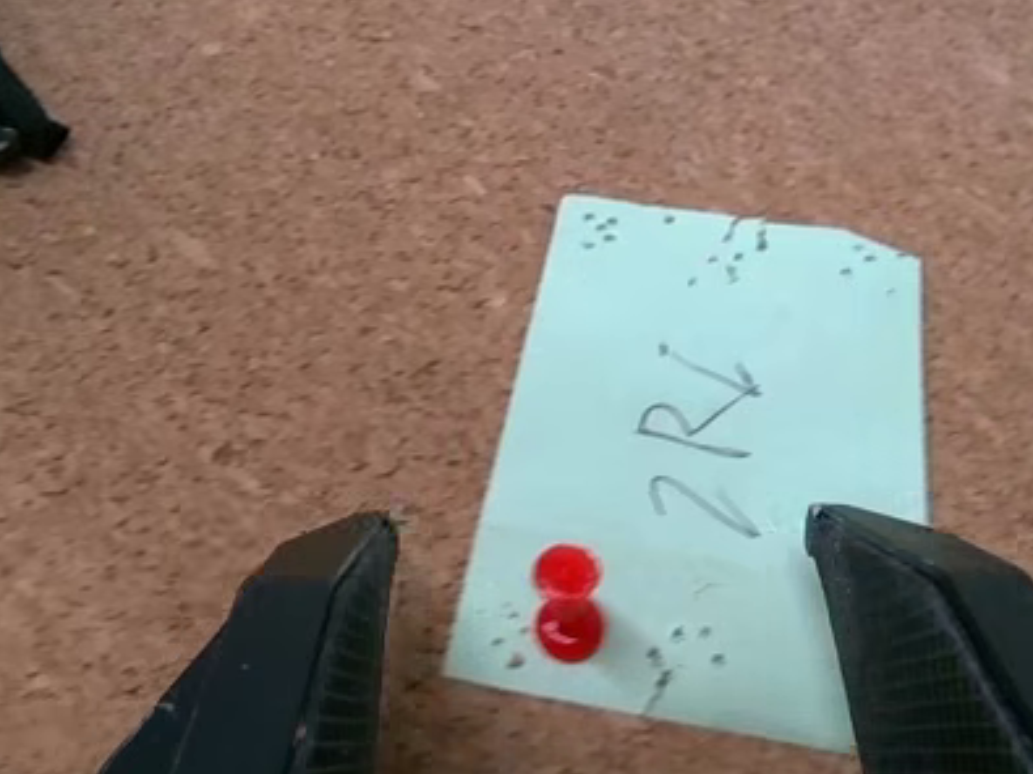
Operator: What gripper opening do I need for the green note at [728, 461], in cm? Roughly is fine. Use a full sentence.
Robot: From the image, the width of the green note at [728, 461] is estimated at 5 centimeters.
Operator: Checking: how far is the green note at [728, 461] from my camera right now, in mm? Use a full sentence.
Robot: In camera coordinates, the green note at [728, 461] has a depth of 124 millimeters.
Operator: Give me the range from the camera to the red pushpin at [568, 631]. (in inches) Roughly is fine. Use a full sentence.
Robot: The red pushpin at [568, 631] lies at roughly 4 inches from the camera.
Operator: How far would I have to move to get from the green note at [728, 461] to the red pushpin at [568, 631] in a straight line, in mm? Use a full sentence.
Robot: The Euclidean distance from the green note at [728, 461] to the red pushpin at [568, 631] measures 30 millimeters.
